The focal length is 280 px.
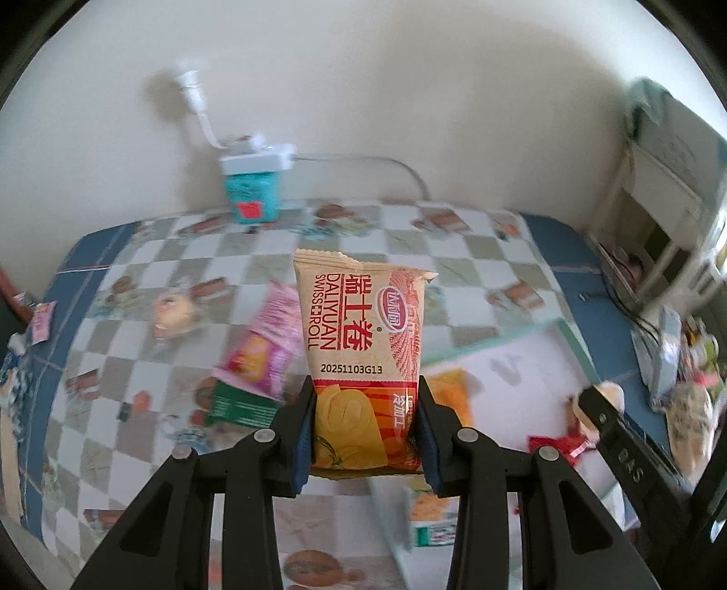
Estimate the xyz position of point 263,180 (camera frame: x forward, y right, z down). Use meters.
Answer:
(0.373, -0.150, -0.200)

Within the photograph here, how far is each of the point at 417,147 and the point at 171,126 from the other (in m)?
0.44

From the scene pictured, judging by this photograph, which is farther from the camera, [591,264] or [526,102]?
[591,264]

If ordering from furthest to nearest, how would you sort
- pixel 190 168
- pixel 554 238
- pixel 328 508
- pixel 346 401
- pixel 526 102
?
pixel 554 238
pixel 190 168
pixel 526 102
pixel 328 508
pixel 346 401

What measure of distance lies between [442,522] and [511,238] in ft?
1.48

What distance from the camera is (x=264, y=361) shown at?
0.21m

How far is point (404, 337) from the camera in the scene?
0.10m

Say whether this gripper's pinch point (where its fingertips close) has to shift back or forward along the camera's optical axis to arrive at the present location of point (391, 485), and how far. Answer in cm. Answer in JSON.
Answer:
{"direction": "forward", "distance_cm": 8.3}

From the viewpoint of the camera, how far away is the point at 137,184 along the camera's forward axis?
0.39 m

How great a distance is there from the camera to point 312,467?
0.285ft

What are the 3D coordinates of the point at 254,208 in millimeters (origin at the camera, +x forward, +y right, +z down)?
(406, -174, -167)

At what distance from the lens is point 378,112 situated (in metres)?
0.36

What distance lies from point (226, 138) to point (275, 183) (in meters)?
0.13

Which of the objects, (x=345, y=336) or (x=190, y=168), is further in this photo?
(x=190, y=168)

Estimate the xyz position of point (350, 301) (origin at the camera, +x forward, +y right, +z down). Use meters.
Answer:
(0.105, -0.004, -0.004)

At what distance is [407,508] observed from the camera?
0.18 metres

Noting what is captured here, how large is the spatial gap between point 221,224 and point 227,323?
22.8 centimetres

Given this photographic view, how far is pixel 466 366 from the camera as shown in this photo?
28.7 centimetres

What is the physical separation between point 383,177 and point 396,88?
16.7 centimetres

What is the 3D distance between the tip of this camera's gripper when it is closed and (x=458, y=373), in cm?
15.1

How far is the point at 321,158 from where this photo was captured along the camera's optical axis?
1.366ft

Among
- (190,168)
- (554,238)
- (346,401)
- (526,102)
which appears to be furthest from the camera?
(554,238)

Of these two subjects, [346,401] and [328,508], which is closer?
[346,401]

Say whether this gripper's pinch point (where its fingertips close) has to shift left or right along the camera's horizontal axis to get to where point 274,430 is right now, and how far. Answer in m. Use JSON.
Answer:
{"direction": "left", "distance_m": 0.027}

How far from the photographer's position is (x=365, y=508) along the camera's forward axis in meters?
0.20

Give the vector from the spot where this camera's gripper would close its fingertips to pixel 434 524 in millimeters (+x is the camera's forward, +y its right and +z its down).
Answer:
(38, 57, 134)

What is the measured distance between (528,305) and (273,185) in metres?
0.43
